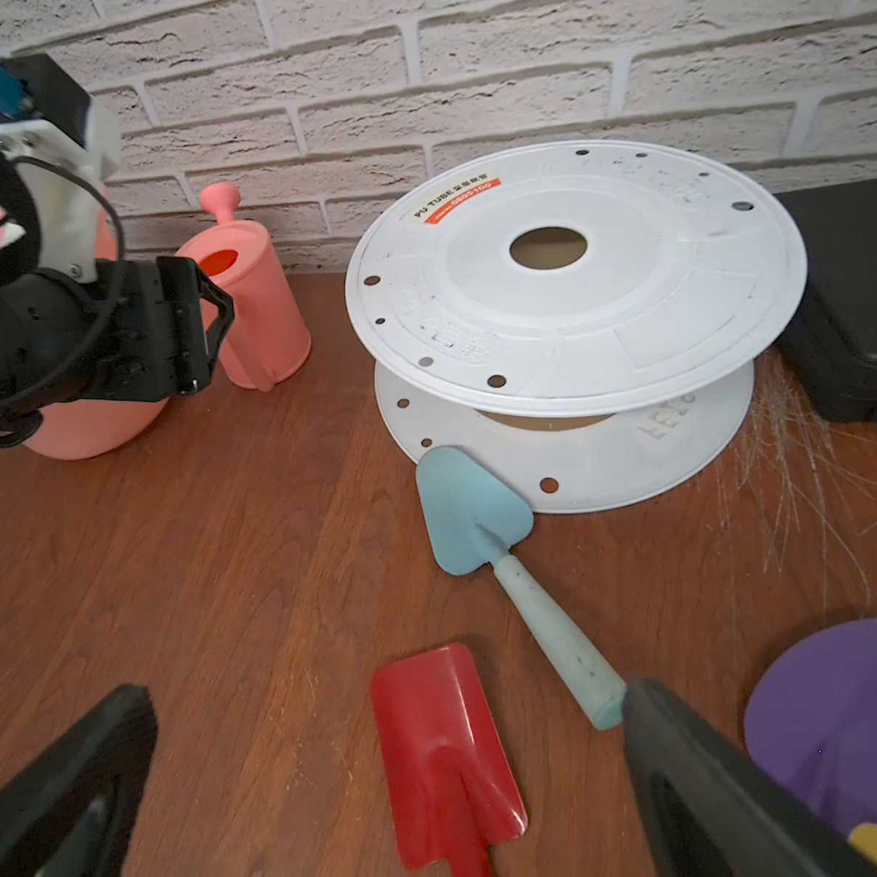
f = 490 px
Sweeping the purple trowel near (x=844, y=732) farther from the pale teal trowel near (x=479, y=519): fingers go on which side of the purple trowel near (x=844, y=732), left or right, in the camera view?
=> left
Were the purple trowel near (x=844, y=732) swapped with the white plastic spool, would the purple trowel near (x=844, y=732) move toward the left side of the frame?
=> yes
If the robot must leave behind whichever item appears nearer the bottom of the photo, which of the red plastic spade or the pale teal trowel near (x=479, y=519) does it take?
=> the pale teal trowel
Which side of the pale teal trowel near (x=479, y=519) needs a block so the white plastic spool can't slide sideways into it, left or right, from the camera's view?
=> right
